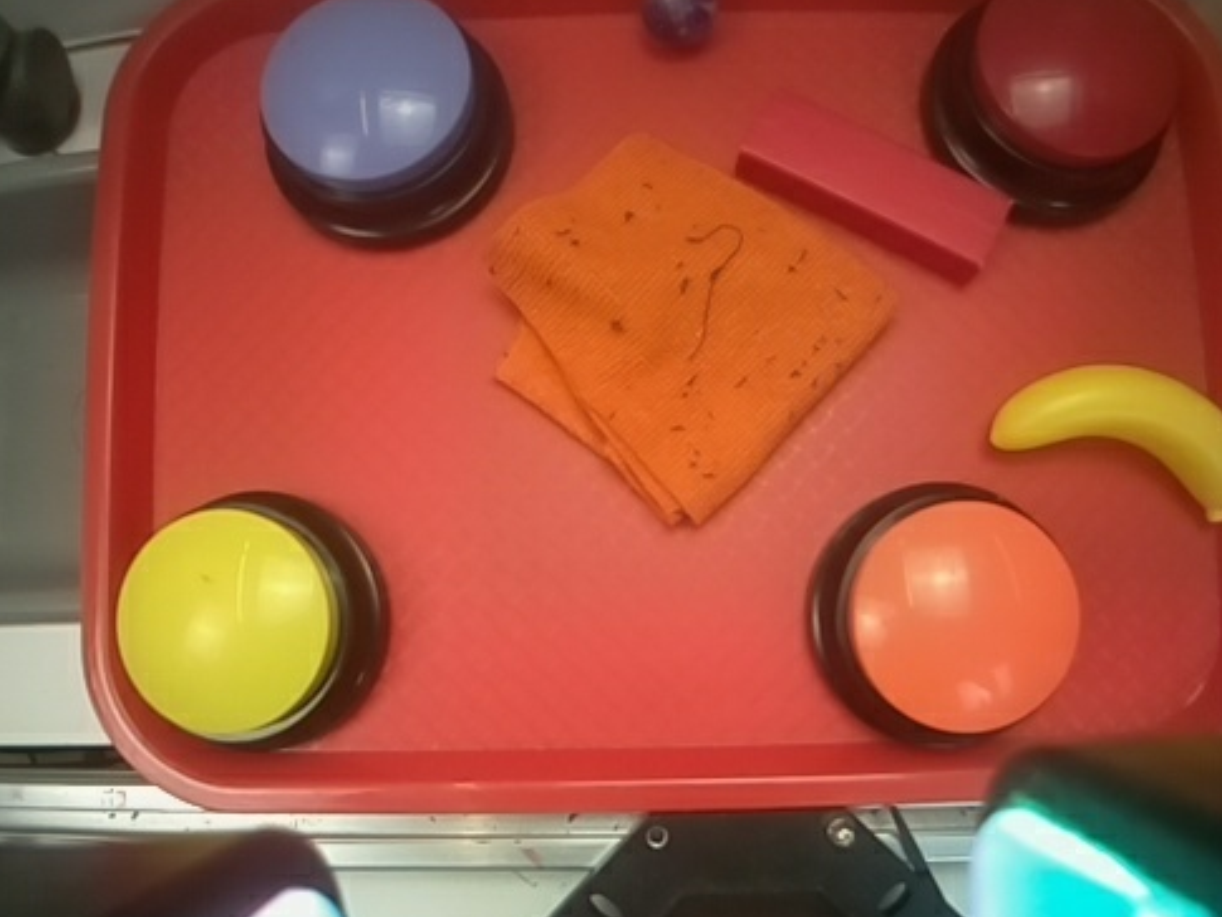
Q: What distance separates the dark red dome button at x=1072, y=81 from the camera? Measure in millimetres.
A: 263
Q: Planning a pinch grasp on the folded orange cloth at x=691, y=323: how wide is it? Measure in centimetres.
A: 11.3
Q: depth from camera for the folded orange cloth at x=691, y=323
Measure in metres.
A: 0.277
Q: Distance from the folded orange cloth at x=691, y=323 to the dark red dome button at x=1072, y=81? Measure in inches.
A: 5.9
